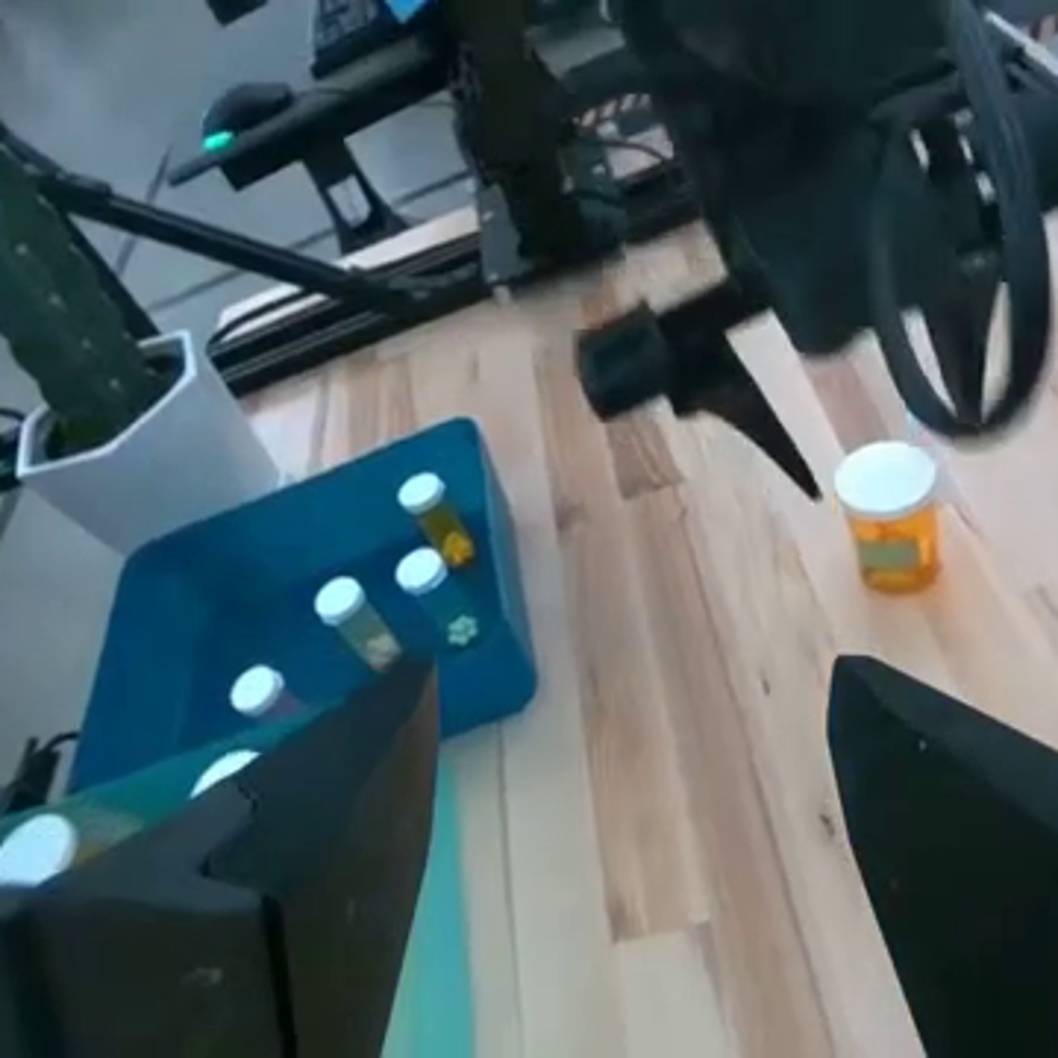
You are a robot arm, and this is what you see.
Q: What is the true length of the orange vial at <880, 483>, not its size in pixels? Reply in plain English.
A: Somewhere around 3 inches.
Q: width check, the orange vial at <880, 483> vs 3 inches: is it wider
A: No.
